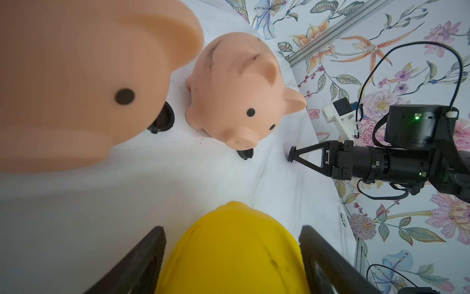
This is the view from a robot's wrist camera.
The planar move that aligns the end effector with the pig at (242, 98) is 0.3 inches right and 2.2 inches up.
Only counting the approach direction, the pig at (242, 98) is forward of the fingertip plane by 3.1 inches.
